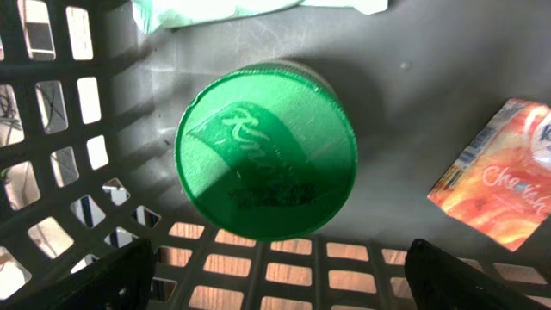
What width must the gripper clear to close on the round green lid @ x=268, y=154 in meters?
Roughly 0.063 m
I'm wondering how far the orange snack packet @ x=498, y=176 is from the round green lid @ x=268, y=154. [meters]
Roughly 0.136 m
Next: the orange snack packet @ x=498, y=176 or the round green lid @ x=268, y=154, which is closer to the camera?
The round green lid
